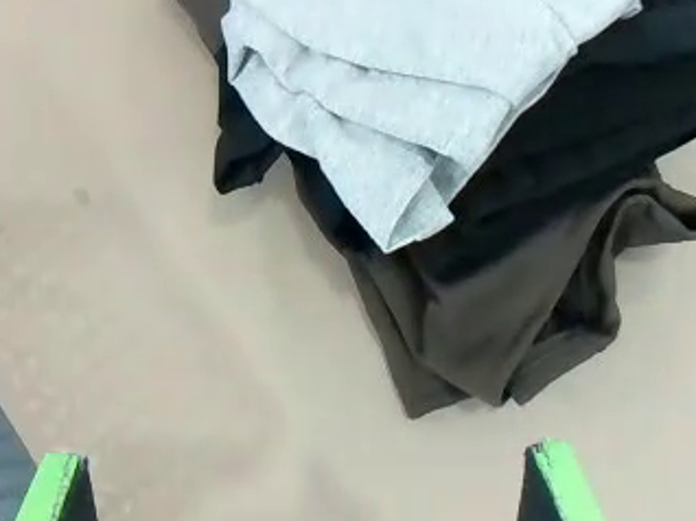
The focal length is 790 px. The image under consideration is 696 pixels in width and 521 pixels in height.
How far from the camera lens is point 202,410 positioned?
0.448m

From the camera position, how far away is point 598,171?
0.366 metres

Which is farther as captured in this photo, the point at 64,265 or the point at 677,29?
the point at 64,265

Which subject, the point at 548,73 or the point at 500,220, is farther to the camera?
the point at 500,220

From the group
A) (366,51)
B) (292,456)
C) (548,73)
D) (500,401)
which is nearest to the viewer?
(548,73)

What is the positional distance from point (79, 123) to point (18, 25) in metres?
0.092

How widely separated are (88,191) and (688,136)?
1.152ft

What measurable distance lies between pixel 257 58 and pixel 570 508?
331 mm

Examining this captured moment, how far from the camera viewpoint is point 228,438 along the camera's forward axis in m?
0.446

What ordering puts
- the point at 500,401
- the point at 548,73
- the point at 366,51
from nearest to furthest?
the point at 548,73
the point at 366,51
the point at 500,401

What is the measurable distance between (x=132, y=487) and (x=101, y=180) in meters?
0.188

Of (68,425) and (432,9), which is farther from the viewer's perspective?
(68,425)

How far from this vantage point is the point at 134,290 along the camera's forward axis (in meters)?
0.460

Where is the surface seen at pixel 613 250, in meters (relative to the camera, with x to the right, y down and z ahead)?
(0.152, -0.004, 0.435)

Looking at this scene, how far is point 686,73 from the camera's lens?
359 millimetres

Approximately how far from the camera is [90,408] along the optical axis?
44.7cm

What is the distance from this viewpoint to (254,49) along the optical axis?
1.297 ft

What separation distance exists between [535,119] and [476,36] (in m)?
0.049

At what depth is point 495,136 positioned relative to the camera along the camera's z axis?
1.135ft

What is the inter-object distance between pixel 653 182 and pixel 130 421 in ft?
1.060

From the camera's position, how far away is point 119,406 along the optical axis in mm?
447

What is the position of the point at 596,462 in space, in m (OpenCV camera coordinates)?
(0.149, 0.121, 0.446)

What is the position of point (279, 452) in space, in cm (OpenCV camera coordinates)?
(-3.9, 11.0, 44.5)
